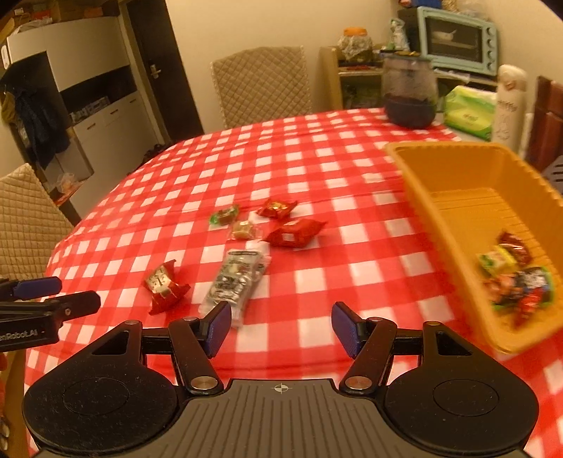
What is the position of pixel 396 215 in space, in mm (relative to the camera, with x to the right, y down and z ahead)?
(139, -34, 294)

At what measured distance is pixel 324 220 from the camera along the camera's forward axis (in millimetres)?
309

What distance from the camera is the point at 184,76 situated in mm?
2408

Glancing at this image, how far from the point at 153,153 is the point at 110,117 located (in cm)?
72.8

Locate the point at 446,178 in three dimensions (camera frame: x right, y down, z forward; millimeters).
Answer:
(225, -88, 299)

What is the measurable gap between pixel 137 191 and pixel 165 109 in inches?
114.99

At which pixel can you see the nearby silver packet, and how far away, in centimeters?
(236,280), 24.2 centimeters

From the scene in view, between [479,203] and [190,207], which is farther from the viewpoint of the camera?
[190,207]

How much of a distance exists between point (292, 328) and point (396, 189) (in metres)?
0.233

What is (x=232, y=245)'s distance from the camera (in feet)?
1.018

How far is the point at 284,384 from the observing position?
58mm

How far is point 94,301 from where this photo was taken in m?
0.173

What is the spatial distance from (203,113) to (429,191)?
4.522 feet

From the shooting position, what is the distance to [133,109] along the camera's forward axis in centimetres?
232.5

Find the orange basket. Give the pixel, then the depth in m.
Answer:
(457,166), 0.289 m

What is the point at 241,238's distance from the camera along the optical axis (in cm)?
31.4

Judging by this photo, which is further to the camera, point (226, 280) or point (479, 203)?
point (479, 203)

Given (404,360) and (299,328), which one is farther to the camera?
(299,328)

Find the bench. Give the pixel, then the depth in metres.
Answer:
(317, 159), 0.428 metres

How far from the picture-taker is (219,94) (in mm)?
1041
